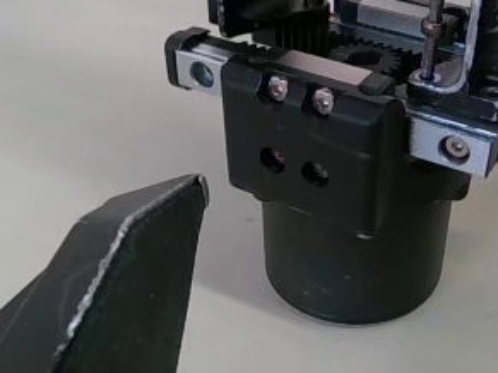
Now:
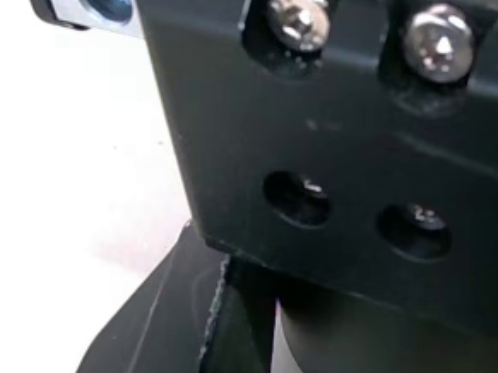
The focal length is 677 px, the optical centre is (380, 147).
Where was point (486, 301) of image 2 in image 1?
[347, 209]
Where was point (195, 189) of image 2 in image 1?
[233, 156]
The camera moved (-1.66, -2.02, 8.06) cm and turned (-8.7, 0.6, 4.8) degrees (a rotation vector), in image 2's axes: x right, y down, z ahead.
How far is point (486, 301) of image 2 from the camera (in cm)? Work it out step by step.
In image 1: (347, 209)
Lens distortion: small
Corrected for the turn = (347, 209) rotated by (8.7, -0.6, -4.8) degrees = (341, 109)
Shift in y = 109 - 301 = -192 px
Pixels from centre = 109 - 147 = -38 px
Depth = (focal length × move down - pixels from centre × move ahead) / shift = (677 × (-2.02) - (-38) × 8.06) / (-192) = (-1367.54 - (-306.28)) / (-192) = -1061.26 / (-192) = 5.5 cm
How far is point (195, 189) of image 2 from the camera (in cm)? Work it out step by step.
In image 1: (233, 156)
Lens distortion: small
Corrected for the turn = (233, 156) rotated by (8.7, -0.6, -4.8) degrees = (221, 65)
Shift in y = 65 - 189 = -124 px
Pixels from centre = 65 - 147 = -82 px
Depth = (focal length × move down - pixels from centre × move ahead) / shift = (677 × (-2.02) - (-82) × 8.06) / (-124) = (-1367.54 - (-660.92)) / (-124) = -706.62 / (-124) = 5.7 cm
